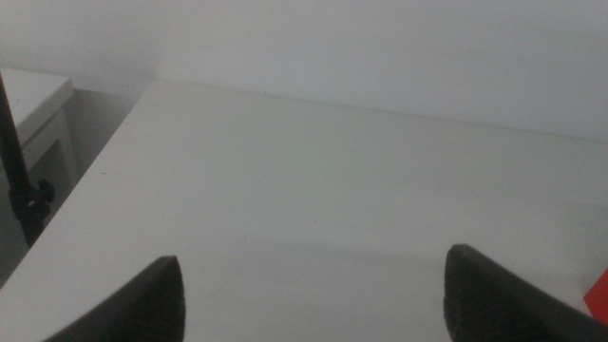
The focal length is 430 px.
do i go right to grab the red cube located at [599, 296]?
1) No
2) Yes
2
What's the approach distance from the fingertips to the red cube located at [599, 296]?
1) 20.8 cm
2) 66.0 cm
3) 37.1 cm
1
